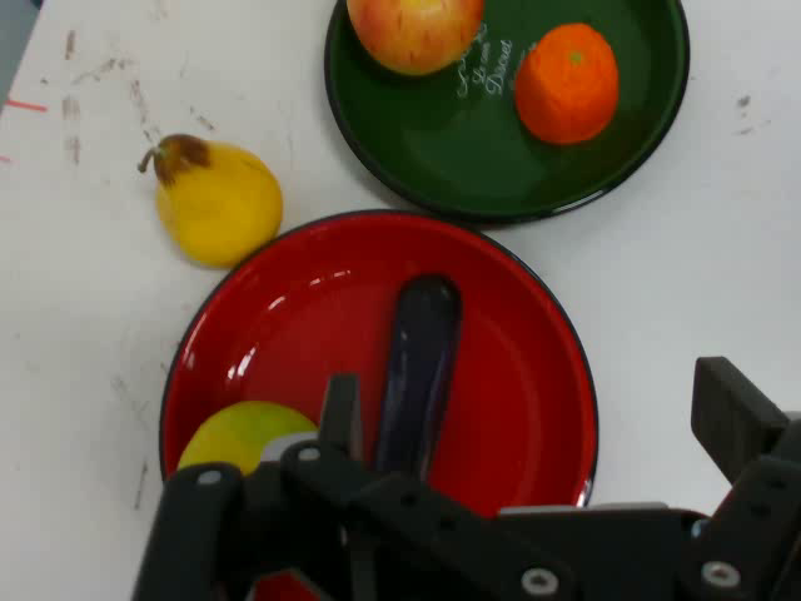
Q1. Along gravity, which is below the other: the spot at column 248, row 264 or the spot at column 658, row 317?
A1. The spot at column 658, row 317

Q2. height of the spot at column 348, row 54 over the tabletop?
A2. 2.4 cm

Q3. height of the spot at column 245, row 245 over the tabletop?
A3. 3.6 cm

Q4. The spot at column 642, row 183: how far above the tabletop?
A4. 0.0 cm

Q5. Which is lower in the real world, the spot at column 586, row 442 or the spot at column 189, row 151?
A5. The spot at column 586, row 442

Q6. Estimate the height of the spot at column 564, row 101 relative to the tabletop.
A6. 4.7 cm

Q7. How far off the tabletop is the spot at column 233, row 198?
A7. 6.0 cm

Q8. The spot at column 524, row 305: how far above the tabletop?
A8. 2.5 cm

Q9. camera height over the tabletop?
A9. 45.2 cm

